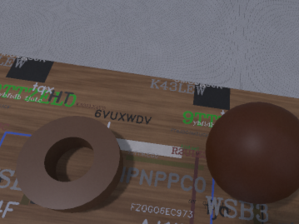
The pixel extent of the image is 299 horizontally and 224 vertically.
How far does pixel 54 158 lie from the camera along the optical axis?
0.175 metres

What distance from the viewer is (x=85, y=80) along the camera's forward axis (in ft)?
0.718

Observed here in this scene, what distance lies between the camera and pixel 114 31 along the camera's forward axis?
5.283ft

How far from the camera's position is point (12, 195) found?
16.9 centimetres

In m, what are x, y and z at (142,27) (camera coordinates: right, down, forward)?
(-0.037, -0.561, 1.629)

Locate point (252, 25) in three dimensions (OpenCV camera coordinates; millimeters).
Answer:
(749, -618, 1635)

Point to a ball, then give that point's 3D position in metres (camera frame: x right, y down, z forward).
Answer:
(259, 152), at (0.058, 0.021, 0.113)

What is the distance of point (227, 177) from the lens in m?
0.125

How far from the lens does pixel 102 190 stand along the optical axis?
0.490 ft

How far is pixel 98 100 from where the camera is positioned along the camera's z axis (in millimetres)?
207

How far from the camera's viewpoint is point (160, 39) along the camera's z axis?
1570 millimetres
